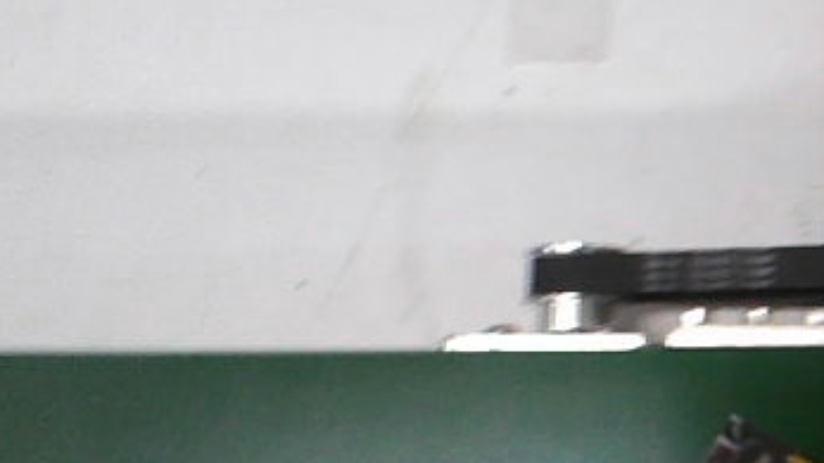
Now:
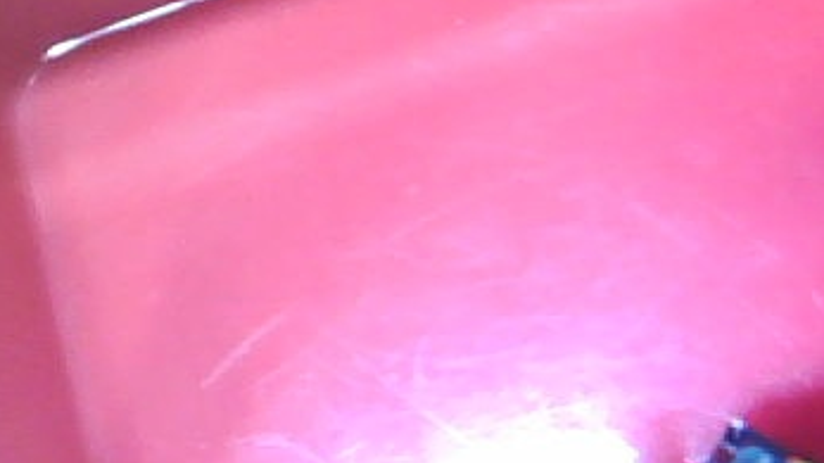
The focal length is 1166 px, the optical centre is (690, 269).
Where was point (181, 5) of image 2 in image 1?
out of view
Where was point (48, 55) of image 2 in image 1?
out of view
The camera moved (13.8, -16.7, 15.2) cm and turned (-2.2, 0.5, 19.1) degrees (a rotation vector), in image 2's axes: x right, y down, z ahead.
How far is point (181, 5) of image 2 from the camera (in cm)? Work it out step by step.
Same point in image 1: out of view, so can't triangulate
Depth ≈ 18.8 cm
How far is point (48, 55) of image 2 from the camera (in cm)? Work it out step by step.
Same point in image 1: out of view, so can't triangulate
Depth ≈ 18.9 cm
